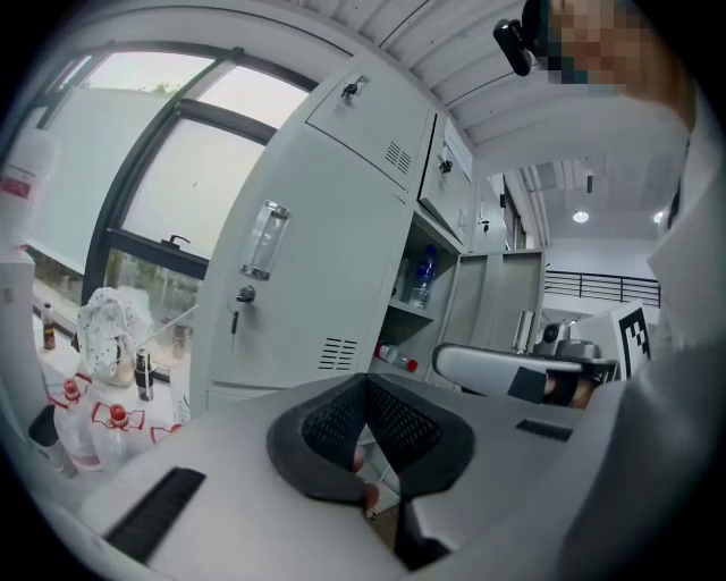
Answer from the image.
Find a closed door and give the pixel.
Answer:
[307, 261]
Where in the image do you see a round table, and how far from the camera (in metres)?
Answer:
No round table in view, so I can't say.
